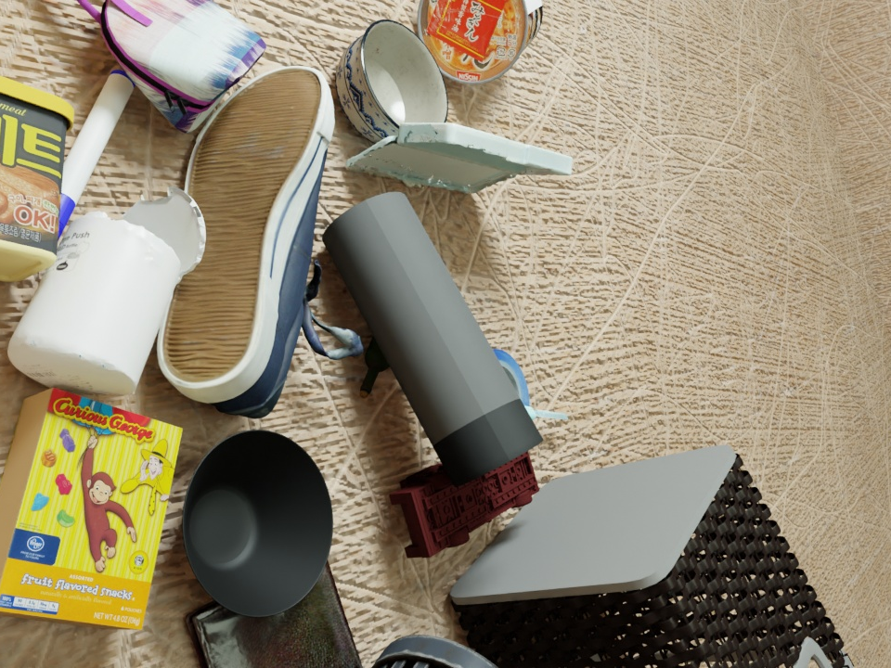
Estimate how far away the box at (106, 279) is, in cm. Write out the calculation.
Edges: (172, 187), (71, 390)
True size across the line of sight ≈ 14.6 cm
Size in pixels = √((172 - 71)² + (390 - 187)²) = 227 px
Focal length ≈ 850 px
Depth = focal length × true size / size in pixels = 850 × 14.6 / 227 = 54.7 cm
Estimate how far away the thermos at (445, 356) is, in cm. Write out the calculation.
Edges: (358, 203), (499, 468)
True size across the line of sight ≈ 25.1 cm
Size in pixels = √((499 - 358)² + (468 - 203)²) = 300 px
Depth = focal length × true size / size in pixels = 850 × 25.1 / 300 = 71.1 cm
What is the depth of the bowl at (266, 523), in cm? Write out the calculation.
Edges: (257, 430), (257, 616)
True size across the line of sight ≈ 12.9 cm
Size in pixels = 616 - 430 = 186 px
Depth = focal length × true size / size in pixels = 850 × 12.9 / 186 = 59.0 cm
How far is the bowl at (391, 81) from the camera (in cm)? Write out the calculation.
Edges: (367, 27), (398, 132)
True size across the line of sight ≈ 10.4 cm
Size in pixels = √((398 - 367)² + (132 - 27)²) = 109 px
Depth = focal length × true size / size in pixels = 850 × 10.4 / 109 = 81.1 cm
